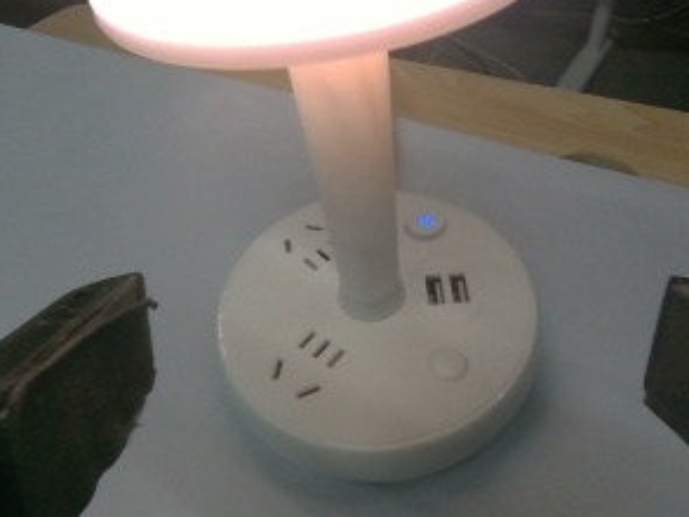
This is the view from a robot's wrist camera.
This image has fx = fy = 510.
Need depth of the small blue-lit button at pixel <424, 224> from the camera. I need it in meters.
Answer: 0.204 m
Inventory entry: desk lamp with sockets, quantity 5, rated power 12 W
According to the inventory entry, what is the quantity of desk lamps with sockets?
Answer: The quantity listed is 5.
What's the camera depth reading for the point at <95, 64> (meters)?
Answer: 0.401 m
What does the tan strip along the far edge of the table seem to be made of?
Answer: The tan strip seems to be made of wood.
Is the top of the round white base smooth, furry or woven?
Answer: Smooth
which is deeper the white stem at pixel <353, 184> or the point at <579, 452>
Answer: The point at <579, 452>
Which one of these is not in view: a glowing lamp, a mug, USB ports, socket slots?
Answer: Mug
